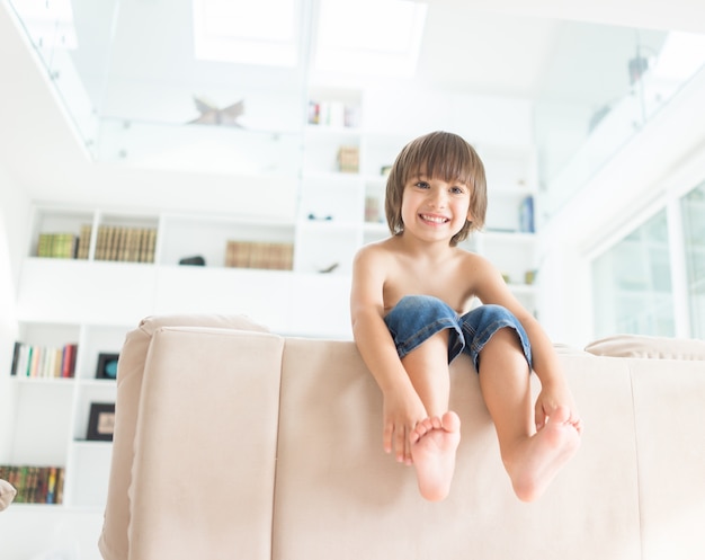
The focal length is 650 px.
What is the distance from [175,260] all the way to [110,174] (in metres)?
0.95

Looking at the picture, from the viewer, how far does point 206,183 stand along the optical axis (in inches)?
170

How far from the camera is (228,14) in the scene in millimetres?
4941

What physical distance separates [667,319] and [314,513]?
331 cm

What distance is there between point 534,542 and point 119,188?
4.06 m

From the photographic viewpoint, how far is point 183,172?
13.7 ft

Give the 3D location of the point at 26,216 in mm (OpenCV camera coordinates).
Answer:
(-2361, -457, 4699)

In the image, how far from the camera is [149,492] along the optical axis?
0.97m

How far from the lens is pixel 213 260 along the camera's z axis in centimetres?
500

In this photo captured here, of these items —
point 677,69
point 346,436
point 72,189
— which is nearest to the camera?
point 346,436

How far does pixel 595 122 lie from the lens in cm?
403

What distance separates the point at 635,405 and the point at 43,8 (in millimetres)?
3211

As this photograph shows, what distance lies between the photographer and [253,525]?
98 centimetres

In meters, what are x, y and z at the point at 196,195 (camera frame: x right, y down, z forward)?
(-1.10, -0.59, 4.56)

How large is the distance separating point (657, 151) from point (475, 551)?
305 cm

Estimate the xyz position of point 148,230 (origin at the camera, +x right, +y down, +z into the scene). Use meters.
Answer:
(-1.53, -0.37, 4.86)

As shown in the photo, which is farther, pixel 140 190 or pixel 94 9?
pixel 140 190

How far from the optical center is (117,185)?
4.42 metres

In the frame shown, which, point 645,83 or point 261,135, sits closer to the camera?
point 645,83

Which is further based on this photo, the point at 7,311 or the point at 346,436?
the point at 7,311

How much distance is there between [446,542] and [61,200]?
4483 millimetres

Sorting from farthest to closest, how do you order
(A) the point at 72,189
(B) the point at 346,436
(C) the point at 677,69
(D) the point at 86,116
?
(A) the point at 72,189
(D) the point at 86,116
(C) the point at 677,69
(B) the point at 346,436

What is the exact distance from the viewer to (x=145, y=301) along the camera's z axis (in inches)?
181
